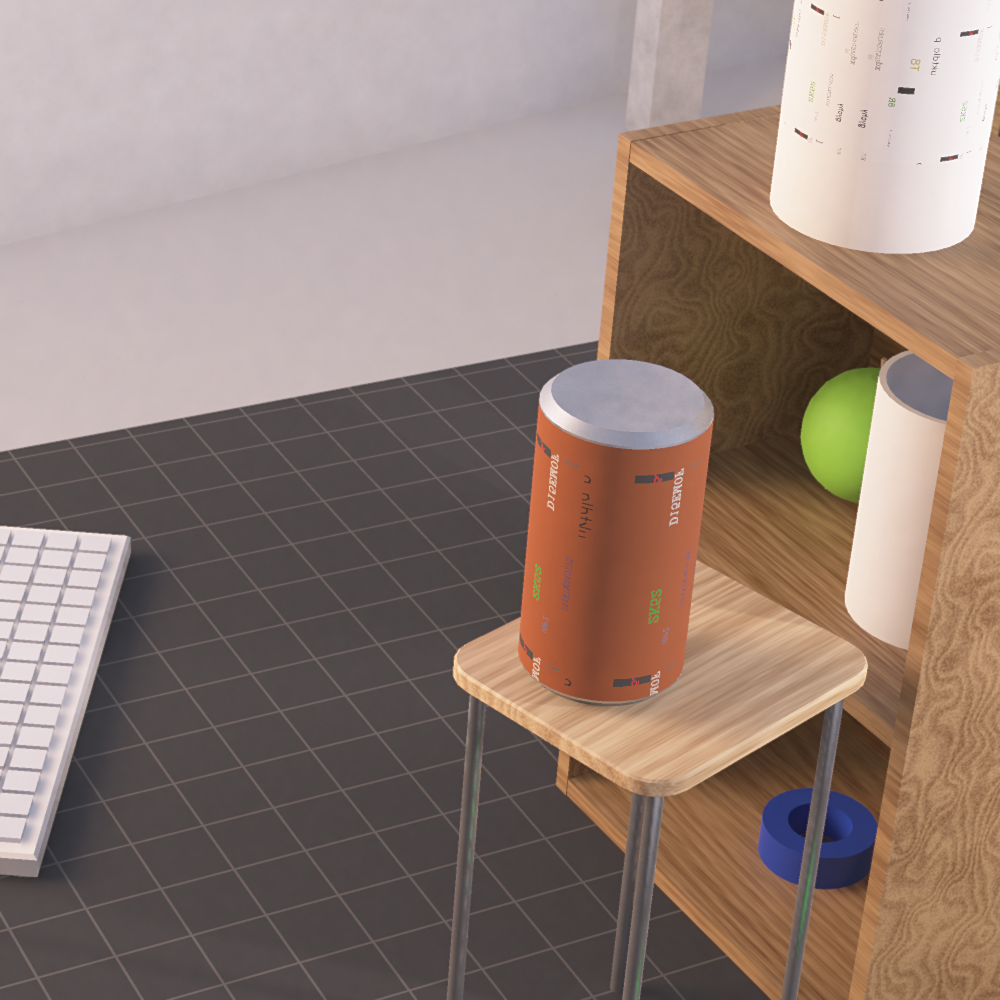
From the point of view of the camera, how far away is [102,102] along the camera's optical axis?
4114mm

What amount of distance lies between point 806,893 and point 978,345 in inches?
9.88

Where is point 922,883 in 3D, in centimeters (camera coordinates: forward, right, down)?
(120.9, 18.4, 16.7)

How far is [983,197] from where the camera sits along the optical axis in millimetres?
1215

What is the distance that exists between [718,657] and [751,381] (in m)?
0.27

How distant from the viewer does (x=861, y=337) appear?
1.38 metres

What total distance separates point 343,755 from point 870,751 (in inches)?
10.86

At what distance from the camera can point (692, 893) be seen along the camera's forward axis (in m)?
1.34

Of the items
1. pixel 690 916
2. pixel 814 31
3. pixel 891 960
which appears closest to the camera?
pixel 814 31

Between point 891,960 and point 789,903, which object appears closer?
point 891,960

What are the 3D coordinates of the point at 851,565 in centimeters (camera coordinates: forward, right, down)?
(123.8, 15.7, 2.9)

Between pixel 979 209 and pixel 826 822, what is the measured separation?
1.126ft

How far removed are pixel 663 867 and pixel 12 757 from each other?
12.94 inches

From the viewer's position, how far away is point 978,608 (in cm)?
114.0

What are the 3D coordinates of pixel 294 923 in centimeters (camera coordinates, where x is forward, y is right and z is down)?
(131.8, -9.7, 20.1)

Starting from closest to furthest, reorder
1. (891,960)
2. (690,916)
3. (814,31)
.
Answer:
(814,31) < (891,960) < (690,916)

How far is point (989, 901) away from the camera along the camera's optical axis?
48.93 inches

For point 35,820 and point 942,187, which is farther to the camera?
point 35,820

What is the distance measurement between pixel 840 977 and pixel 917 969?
6.6cm

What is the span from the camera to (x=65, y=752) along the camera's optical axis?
4.600 ft

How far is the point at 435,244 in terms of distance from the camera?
4.22 m

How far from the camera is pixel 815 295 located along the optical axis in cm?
134.8

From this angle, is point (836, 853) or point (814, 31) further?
point (836, 853)
